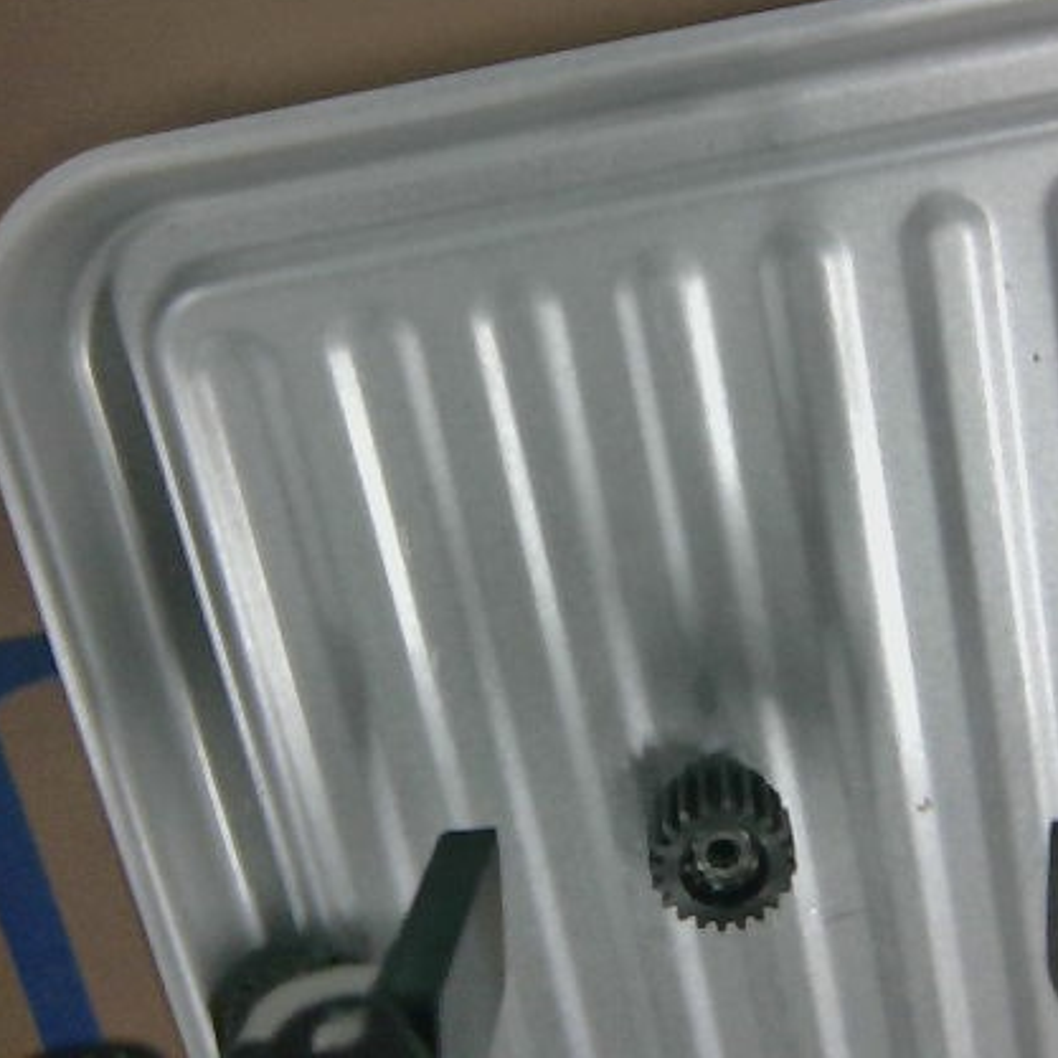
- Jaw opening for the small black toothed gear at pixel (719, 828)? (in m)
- The small black toothed gear at pixel (719, 828) measures 0.023 m across.
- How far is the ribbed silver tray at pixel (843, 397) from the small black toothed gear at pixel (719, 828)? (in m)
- The vector from the ribbed silver tray at pixel (843, 397) to the small black toothed gear at pixel (719, 828) has a length of 0.065 m.
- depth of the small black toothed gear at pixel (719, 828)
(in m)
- In this image, the depth of the small black toothed gear at pixel (719, 828) is roughly 0.170 m.
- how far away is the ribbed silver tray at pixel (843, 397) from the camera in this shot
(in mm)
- From the lens, the ribbed silver tray at pixel (843, 397) is about 168 mm away.
